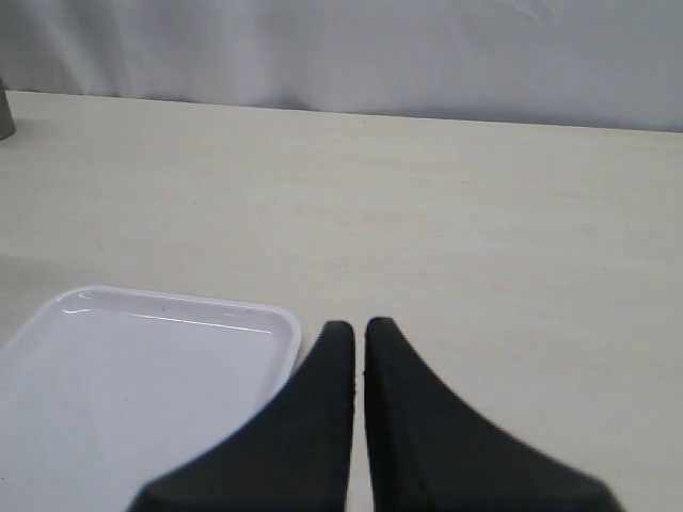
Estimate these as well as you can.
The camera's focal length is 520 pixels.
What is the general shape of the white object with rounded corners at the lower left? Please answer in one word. Rectangular
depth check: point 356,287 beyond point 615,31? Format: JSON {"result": false}
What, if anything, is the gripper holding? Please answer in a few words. Nothing; it is empty.
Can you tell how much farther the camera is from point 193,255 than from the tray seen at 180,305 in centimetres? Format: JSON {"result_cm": 6.6}
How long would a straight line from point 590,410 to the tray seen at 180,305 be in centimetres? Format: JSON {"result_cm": 28.8}
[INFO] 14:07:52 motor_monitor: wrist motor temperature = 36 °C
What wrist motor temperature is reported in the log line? The reported wrist motor temperature is 36 °C.
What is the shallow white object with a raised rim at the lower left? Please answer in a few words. A white tray.
